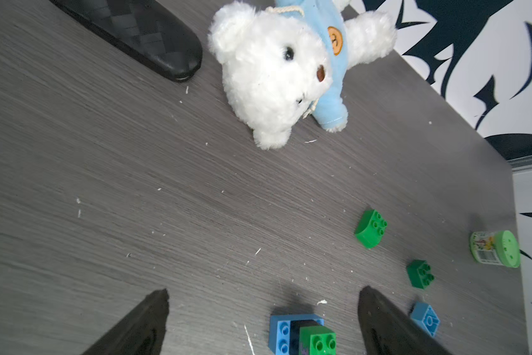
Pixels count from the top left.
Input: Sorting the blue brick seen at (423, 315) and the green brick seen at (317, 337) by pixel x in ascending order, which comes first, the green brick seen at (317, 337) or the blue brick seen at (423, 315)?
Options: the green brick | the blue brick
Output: the green brick
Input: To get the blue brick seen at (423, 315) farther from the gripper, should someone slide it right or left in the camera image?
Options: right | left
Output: right
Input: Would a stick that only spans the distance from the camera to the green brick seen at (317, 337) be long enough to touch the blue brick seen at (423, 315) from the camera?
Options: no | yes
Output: no
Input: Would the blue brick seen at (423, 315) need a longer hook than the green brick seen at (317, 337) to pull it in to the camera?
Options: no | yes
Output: yes
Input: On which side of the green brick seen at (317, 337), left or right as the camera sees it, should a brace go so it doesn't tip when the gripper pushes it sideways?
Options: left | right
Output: right
